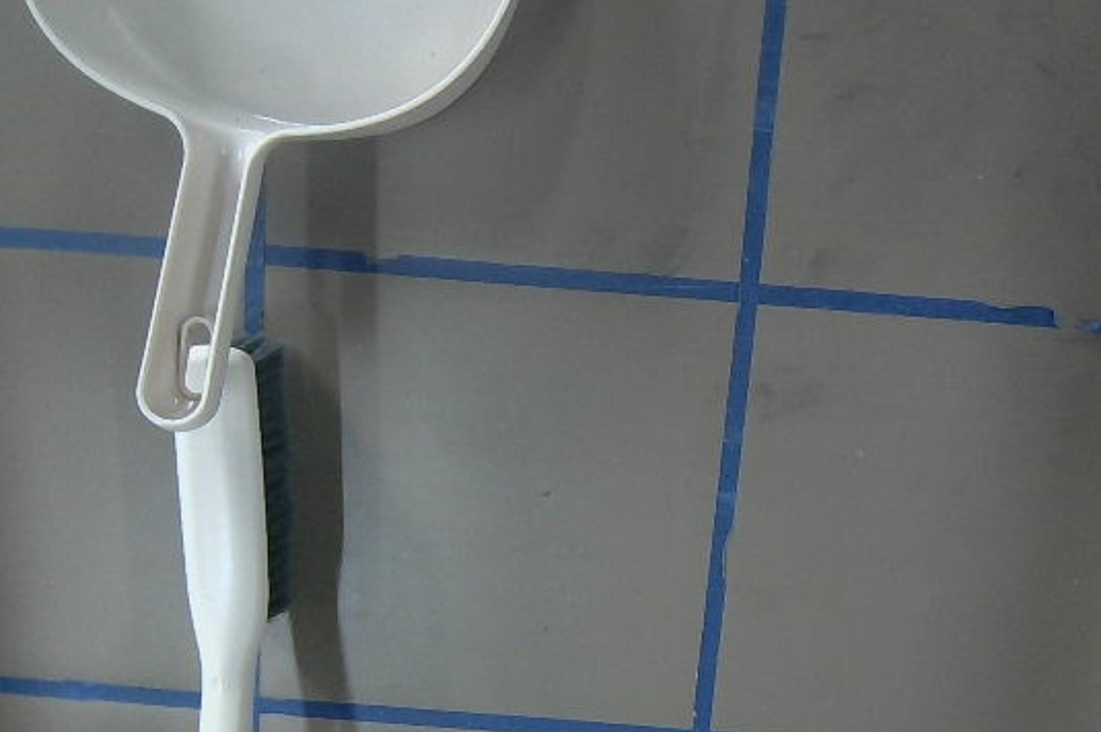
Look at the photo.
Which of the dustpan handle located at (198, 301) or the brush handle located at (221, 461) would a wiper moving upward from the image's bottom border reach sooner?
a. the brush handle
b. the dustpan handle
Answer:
a
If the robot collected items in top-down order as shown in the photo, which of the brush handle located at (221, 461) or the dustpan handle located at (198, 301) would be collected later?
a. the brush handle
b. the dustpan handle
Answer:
a
